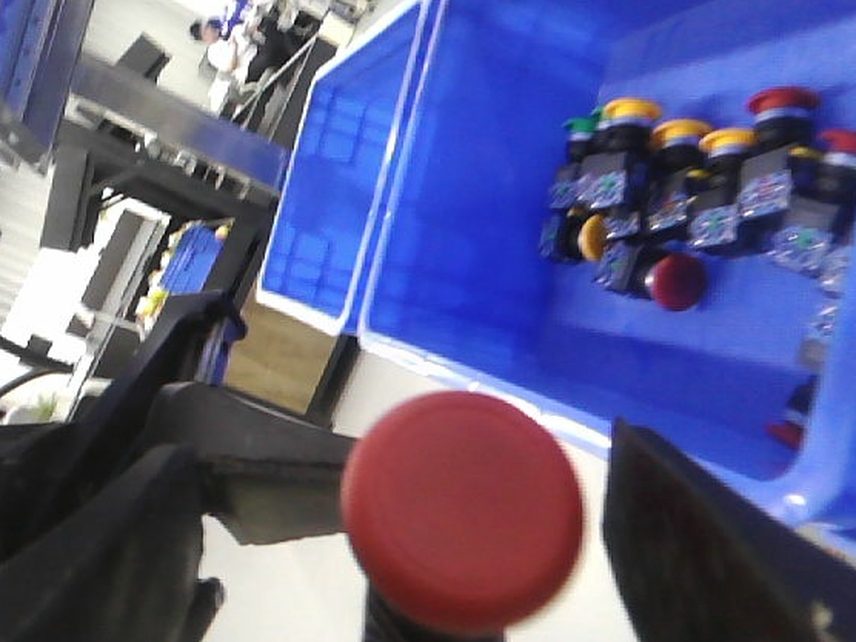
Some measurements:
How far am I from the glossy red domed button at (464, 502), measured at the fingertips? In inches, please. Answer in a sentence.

The fingertips are 0.4 inches from the glossy red domed button at (464, 502).

